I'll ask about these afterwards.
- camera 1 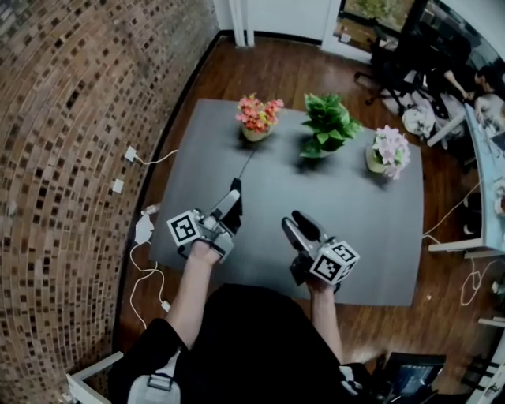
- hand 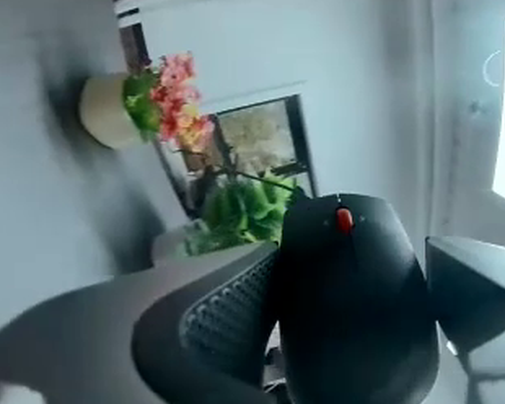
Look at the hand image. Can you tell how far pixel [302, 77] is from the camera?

2.08 meters

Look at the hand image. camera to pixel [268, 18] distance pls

1.75 meters

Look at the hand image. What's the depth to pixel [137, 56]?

1.97 meters

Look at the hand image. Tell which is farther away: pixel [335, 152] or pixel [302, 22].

pixel [335, 152]

